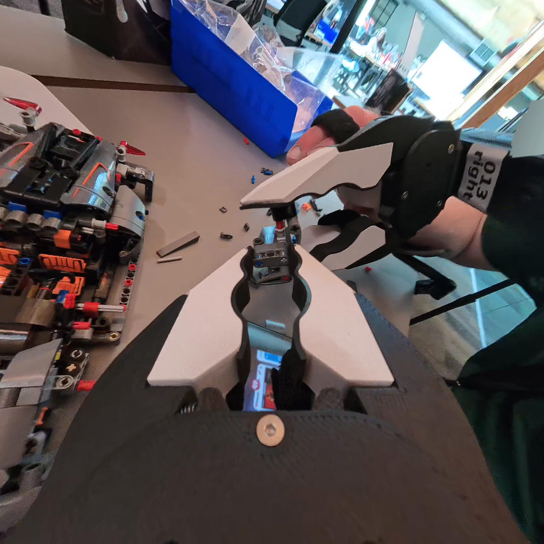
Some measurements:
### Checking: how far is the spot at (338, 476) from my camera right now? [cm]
4.3 cm

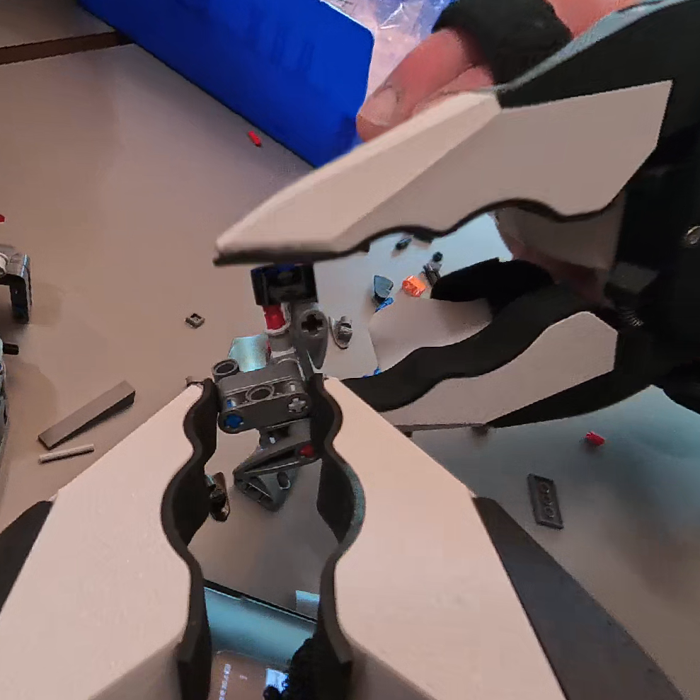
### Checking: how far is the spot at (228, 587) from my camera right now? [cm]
22.4 cm

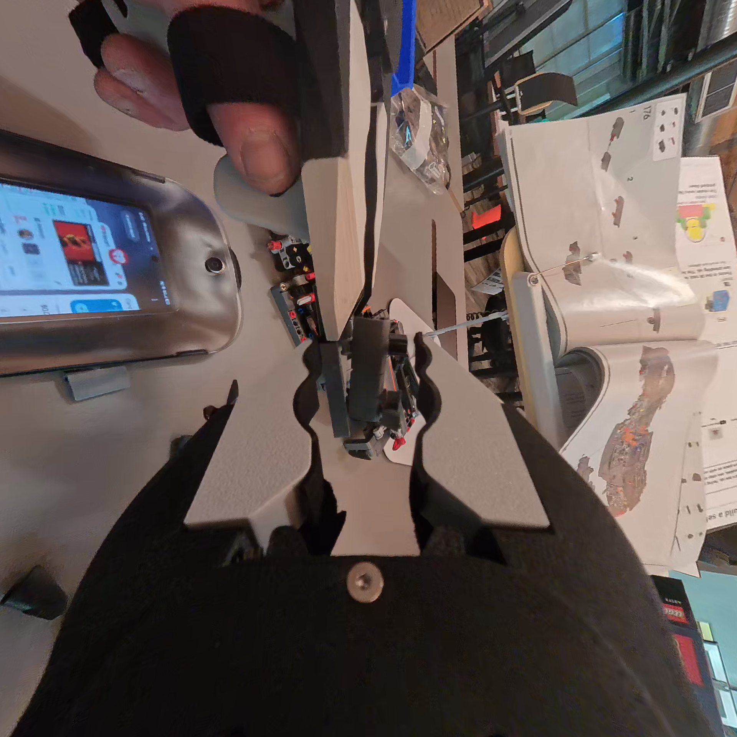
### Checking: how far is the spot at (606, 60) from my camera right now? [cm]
476.2 cm

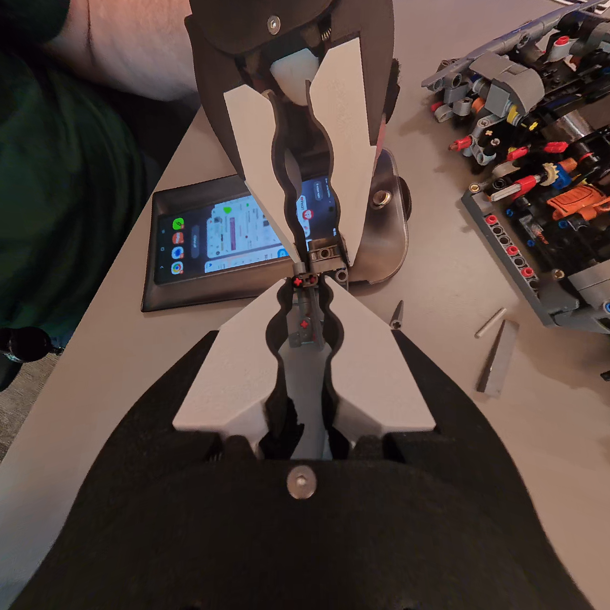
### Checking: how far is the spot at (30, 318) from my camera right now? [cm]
24.3 cm

